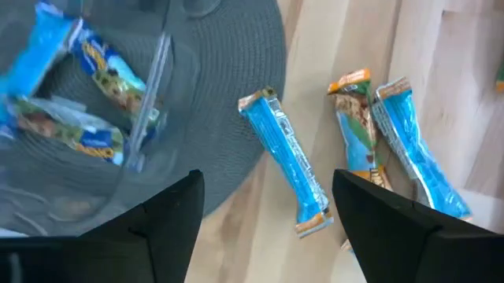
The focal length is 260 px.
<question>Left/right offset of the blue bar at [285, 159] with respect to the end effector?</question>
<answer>0.018 m to the right</answer>
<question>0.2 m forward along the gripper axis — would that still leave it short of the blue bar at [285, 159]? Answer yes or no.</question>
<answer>no</answer>
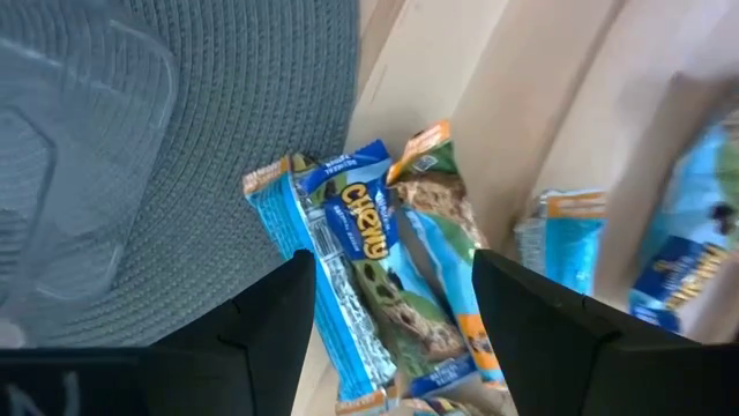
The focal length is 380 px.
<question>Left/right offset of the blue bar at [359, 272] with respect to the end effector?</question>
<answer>0.014 m to the left</answer>
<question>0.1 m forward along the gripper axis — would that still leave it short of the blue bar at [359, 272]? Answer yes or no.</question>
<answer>no</answer>
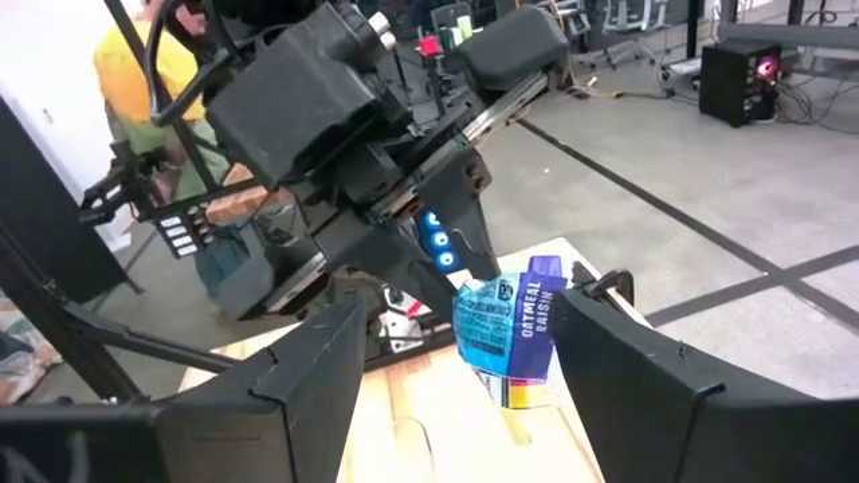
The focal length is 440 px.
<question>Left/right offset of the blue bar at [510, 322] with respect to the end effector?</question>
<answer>0.012 m to the right</answer>
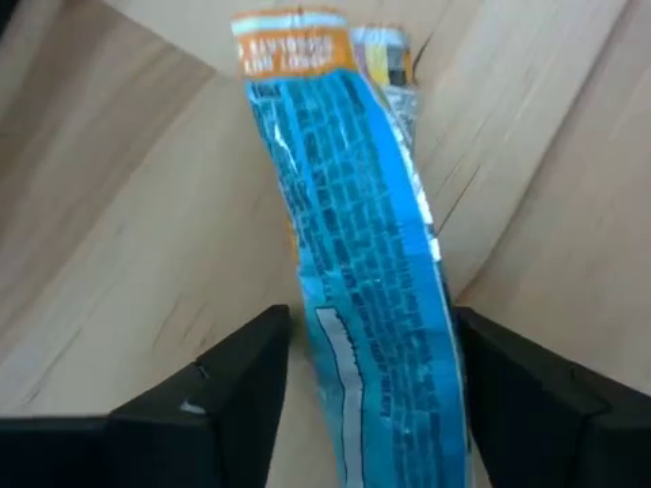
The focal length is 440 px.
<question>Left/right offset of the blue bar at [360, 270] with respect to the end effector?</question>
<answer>0.004 m to the left</answer>
